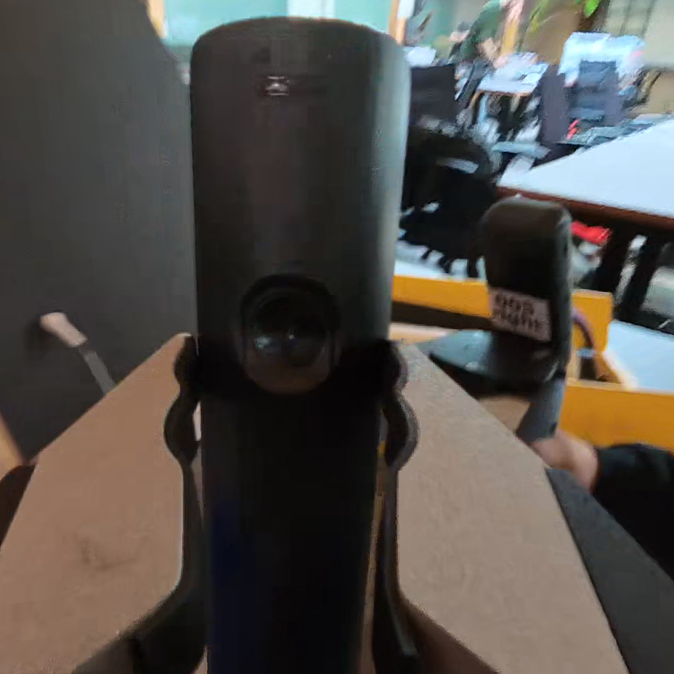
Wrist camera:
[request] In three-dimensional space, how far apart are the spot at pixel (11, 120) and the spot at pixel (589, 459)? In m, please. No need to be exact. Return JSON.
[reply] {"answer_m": 0.43}
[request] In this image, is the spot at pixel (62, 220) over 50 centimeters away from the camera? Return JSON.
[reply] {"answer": false}
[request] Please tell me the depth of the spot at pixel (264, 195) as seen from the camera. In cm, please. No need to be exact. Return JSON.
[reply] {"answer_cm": 12}
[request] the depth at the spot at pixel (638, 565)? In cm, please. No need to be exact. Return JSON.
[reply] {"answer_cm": 8}
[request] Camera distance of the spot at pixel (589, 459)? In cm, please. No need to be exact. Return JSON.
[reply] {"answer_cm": 39}
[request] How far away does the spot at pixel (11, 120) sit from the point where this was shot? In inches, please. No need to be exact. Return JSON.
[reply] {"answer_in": 14}
